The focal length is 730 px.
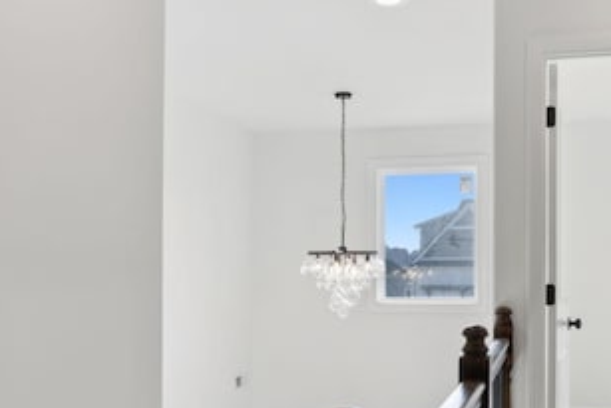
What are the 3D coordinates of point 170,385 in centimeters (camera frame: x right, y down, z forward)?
(-97, 130, 523)

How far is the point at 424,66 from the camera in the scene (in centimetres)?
463

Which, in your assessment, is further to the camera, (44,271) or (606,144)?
(606,144)

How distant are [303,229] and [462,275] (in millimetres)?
1509

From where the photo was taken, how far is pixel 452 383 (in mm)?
6173

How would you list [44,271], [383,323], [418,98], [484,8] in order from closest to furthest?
[44,271] < [484,8] < [418,98] < [383,323]

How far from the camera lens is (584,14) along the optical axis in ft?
9.52

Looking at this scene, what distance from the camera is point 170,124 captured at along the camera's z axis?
5325 millimetres

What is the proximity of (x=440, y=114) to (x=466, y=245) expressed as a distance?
4.00 ft

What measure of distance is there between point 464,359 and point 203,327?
14.0 feet

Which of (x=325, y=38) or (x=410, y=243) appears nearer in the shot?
(x=325, y=38)

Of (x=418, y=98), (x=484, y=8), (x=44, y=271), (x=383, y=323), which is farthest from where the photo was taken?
(x=383, y=323)

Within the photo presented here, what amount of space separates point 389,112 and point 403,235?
1213mm

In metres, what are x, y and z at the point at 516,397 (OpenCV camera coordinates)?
(0.85, 0.77, 2.82)

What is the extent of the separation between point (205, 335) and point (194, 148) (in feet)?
4.83

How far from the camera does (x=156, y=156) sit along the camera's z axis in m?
2.53

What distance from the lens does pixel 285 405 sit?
6598 mm

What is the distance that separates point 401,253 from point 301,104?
5.66 feet

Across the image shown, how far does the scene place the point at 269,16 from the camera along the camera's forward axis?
3790 millimetres

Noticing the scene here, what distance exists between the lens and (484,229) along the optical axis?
20.7ft

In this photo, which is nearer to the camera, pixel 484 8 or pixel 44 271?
pixel 44 271

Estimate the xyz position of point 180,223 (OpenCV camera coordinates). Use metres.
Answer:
(-0.92, 0.16, 5.52)

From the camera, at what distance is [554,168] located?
3024 millimetres
